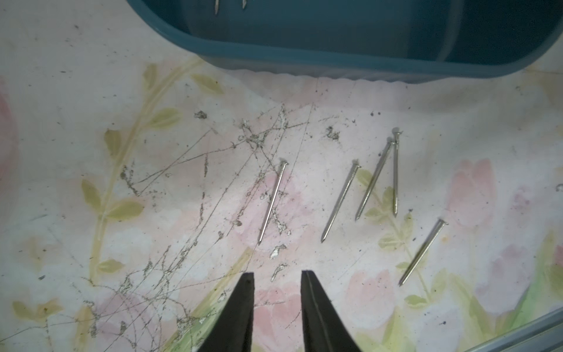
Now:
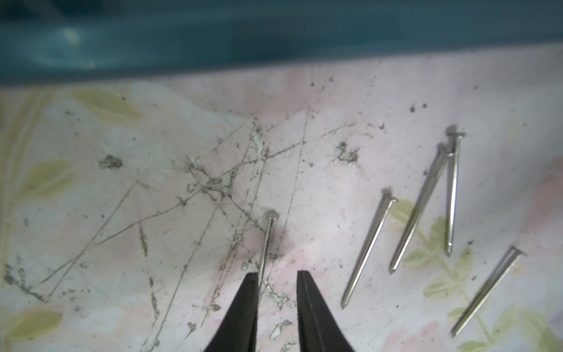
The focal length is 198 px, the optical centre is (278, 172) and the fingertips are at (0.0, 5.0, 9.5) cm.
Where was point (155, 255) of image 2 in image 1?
[210, 177]
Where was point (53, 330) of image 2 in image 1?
[135, 218]
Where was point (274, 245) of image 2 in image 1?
[282, 185]
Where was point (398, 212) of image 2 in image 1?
[362, 178]
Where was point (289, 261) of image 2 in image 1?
[290, 198]
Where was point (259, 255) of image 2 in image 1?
[272, 190]
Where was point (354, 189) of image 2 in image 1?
[335, 157]
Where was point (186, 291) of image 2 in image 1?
[223, 207]
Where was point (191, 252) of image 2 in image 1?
[232, 179]
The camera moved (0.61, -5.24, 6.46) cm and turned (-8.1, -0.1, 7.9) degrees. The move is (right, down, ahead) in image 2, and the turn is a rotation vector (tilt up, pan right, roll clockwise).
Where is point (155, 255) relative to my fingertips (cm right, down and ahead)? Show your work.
Same point in image 1: (210, 177)
Lens distortion: small
With the camera's turn undone = (210, 177) rotated by (8.1, 0.1, -7.9) degrees = (210, 158)
Disparity in y = 158 - 255 = -97 px
Pixels from centre = 158 - 172 = -14 px
Depth = (focal length * move down - pixels from centre * move ahead) / disparity = (198 * (-5.24) - (-14) * 6.46) / (-97) = (-1037.52 - (-90.44)) / (-97) = -947.08 / (-97) = 9.8 cm
Right of the camera ~ -6.1 cm
Down from the camera ~ 3.9 cm
From the fingertips = (right, down, depth) - fingertips = (-6.1, 3.9, 9.8) - (0.0, 5.0, 9.5) = (-6.1, -1.1, 0.3) cm
Would the fingertips close on that exact spot? no
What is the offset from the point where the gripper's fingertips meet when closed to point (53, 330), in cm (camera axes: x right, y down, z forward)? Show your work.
Same point in image 1: (135, 218)
Lens distortion: small
With the camera's turn undone = (135, 218) rotated by (8.1, 0.1, -7.9) degrees = (145, 208)
Disparity in y = 208 - 330 = -122 px
Pixels from centre = 208 - 172 = 36 px
Depth = (focal length * move down - pixels from centre * move ahead) / disparity = (198 * (-5.24) - 36 * 6.46) / (-122) = (-1037.52 - 232.56) / (-122) = -1270.08 / (-122) = 10.4 cm
Right of the camera ~ -11.9 cm
Down from the camera ~ 7.9 cm
From the fingertips = (right, down, depth) - fingertips = (-11.9, 7.9, 10.4) - (0.0, 5.0, 9.5) = (-11.9, 2.9, 0.9) cm
Would the fingertips close on that exact spot? no
